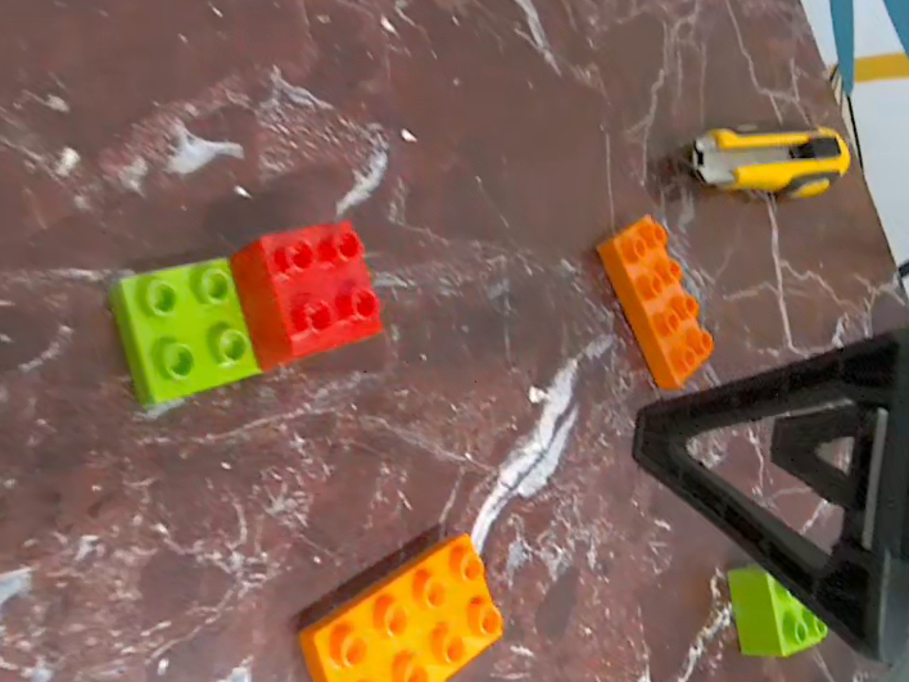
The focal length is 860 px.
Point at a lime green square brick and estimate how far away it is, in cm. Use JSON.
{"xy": [181, 321], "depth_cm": 23.0}
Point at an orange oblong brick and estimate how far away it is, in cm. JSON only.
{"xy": [412, 631], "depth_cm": 25.3}
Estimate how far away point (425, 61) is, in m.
0.325
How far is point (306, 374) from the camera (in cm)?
26.3
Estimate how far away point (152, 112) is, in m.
0.250
